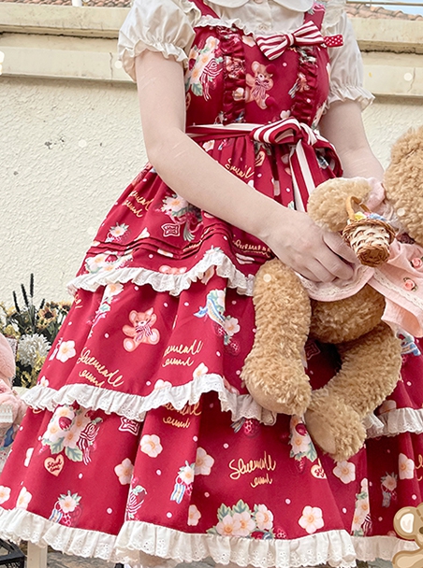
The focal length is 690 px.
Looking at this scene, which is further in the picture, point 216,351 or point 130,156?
point 130,156

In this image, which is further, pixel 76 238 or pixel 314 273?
pixel 76 238

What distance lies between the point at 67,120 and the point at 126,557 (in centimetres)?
216

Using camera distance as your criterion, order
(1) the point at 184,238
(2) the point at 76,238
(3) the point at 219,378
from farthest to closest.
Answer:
(2) the point at 76,238, (1) the point at 184,238, (3) the point at 219,378

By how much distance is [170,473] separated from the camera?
83 centimetres

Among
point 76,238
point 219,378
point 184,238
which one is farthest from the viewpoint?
point 76,238

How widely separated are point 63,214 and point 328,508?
2.08 meters

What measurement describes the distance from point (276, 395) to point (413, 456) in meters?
0.27

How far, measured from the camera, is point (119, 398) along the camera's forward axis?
89 cm

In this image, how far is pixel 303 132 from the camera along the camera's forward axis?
1053 millimetres

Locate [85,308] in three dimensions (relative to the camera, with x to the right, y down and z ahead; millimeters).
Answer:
(-186, 37, 1017)

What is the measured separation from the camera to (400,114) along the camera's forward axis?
8.92 ft

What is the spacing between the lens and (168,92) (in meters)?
1.01

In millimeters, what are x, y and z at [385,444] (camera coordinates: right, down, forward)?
(249, 231, 991)

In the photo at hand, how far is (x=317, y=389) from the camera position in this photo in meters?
0.93

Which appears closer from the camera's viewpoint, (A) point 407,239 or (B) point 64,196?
(A) point 407,239

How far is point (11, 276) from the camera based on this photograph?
2679 mm

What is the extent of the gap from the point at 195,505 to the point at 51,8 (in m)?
2.28

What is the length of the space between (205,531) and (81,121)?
214cm

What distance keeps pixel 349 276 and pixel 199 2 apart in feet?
1.70

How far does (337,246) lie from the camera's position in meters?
0.87

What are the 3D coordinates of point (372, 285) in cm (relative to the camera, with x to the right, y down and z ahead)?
(20, 0, 86)

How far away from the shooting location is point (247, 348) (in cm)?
91
